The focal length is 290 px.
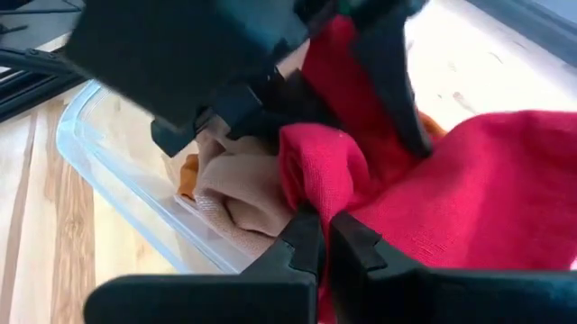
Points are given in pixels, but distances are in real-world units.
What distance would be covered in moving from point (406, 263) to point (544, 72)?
0.308 metres

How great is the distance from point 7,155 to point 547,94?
0.626 m

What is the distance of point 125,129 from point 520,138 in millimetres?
388

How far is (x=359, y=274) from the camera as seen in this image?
63 millimetres

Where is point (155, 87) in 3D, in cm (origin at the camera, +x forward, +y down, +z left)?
(8.1, -2.2, 3.8)

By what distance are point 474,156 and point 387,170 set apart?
0.138 feet

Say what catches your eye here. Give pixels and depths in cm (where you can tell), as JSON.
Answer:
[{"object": "rust-orange towel", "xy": [187, 176]}, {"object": "red towel", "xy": [311, 193], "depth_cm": 10.0}, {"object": "tan-brown towel", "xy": [242, 197], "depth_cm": 13.7}]

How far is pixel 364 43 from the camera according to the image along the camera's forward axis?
10.9cm

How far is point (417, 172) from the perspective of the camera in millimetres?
146

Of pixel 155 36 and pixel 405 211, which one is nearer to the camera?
pixel 155 36

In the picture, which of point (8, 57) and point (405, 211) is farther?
point (8, 57)

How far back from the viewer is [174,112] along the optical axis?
0.287 ft

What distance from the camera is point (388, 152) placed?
0.508ft

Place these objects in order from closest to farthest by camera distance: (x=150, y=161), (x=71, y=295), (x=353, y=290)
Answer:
(x=353, y=290), (x=71, y=295), (x=150, y=161)

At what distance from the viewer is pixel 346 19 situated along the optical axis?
11.7 cm

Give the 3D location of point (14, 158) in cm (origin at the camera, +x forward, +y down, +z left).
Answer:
(38.3, -0.8, 36.8)

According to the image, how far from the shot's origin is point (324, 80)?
0.146 m

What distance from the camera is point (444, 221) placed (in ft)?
0.402
